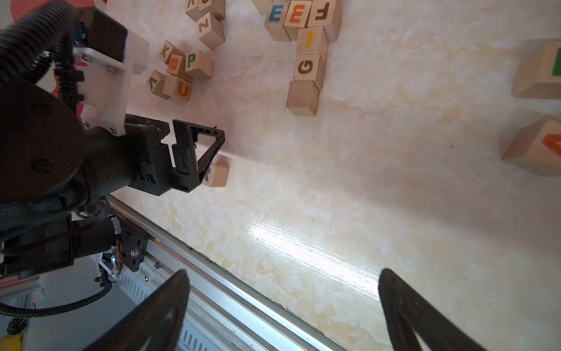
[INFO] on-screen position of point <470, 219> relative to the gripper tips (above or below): Above
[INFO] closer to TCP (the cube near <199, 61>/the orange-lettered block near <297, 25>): The orange-lettered block
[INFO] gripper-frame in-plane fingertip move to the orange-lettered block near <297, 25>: Right 1.7 cm; up 12.9 cm
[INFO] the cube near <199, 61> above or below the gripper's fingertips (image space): Above
